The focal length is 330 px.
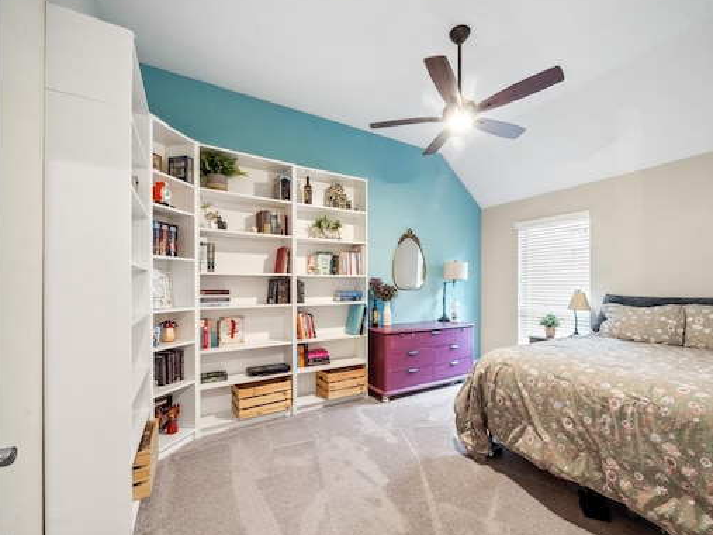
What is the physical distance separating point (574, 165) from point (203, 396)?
4254 millimetres

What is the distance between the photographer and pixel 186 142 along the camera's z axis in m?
2.69

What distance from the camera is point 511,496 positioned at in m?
1.75

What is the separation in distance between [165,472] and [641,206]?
15.0 feet

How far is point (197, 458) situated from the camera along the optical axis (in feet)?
7.49

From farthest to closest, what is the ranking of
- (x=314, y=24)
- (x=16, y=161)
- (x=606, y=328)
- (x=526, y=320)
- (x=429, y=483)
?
(x=526, y=320) > (x=606, y=328) > (x=314, y=24) > (x=429, y=483) > (x=16, y=161)

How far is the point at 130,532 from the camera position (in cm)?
147

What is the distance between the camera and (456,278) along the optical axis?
13.0 ft

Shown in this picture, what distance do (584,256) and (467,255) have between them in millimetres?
1375

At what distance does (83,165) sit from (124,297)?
56 centimetres

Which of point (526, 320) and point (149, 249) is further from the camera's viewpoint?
point (526, 320)

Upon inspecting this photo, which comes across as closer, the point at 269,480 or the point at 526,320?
the point at 269,480

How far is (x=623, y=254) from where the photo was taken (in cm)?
326

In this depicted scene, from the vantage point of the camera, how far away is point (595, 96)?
113 inches

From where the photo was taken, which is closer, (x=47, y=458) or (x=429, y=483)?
(x=47, y=458)

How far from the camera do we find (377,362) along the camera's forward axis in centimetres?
332

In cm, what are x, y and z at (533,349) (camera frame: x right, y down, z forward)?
(120, 56, 216)

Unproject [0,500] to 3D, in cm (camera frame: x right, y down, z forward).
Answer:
(-108, 71, 106)

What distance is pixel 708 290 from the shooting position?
8.96 ft

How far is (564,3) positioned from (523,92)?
0.61 m

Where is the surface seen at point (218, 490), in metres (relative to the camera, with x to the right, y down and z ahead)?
(-0.78, 1.28, 1.92)

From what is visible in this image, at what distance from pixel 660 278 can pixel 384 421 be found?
2926mm

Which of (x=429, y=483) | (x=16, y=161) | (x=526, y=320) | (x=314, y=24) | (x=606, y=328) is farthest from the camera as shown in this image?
(x=526, y=320)
